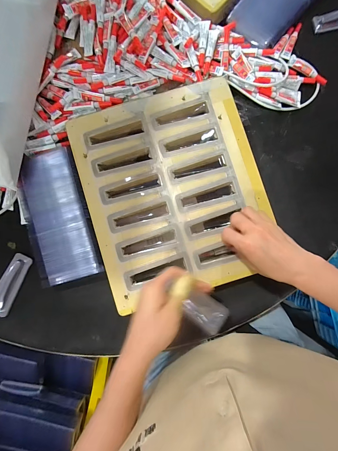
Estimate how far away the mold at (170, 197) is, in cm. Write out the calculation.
Opposite edges: (160, 92), (219, 286)
Real size ~ 35.1 cm
Apparent size = sqrt((219 - 160)**2 + (286 - 92)**2) = 203 px
Focal length ~ 240 px
Distance from the camera = focal length * real size / apparent size = 240 * 35.1 / 203 = 41.5 cm
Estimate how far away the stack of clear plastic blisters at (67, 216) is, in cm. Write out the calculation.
Opposite edges: (38, 153), (74, 281)
Real size ~ 23.2 cm
Apparent size = sqrt((74 - 38)**2 + (281 - 153)**2) = 133 px
Distance from the camera = focal length * real size / apparent size = 240 * 23.2 / 133 = 41.9 cm
